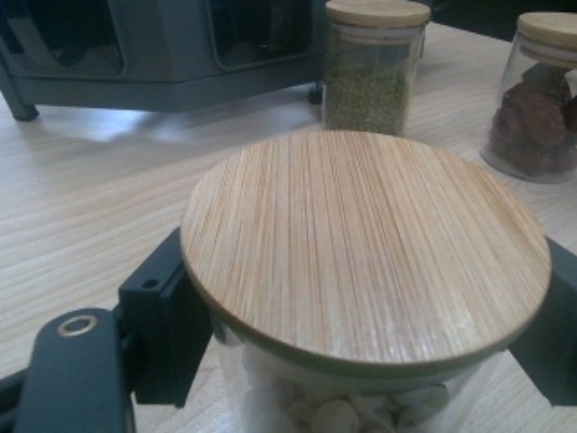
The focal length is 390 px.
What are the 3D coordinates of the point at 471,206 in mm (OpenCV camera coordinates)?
(32, -2, 66)

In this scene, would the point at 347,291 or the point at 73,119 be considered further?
the point at 73,119

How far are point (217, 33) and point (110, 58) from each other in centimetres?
7.1

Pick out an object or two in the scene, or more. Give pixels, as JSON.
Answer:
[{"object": "glass jar", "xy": [332, 397]}]

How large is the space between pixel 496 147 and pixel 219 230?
0.790 feet

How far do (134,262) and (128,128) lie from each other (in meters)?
0.149

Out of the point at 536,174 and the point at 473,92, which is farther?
the point at 473,92

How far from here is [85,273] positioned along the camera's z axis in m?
0.185

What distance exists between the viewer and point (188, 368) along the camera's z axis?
77 millimetres

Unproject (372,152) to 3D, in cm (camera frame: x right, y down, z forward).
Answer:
(1.8, -1.4, 8.2)

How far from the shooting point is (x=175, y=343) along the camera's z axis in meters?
0.071

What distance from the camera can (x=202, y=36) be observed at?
261 millimetres

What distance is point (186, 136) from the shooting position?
291 millimetres

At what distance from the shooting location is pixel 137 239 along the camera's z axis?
20.3cm

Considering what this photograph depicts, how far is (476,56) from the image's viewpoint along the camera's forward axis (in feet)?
1.521

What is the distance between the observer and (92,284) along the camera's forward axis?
0.590 ft

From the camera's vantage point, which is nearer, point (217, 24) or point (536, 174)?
point (536, 174)

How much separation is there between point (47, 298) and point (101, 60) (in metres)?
0.167
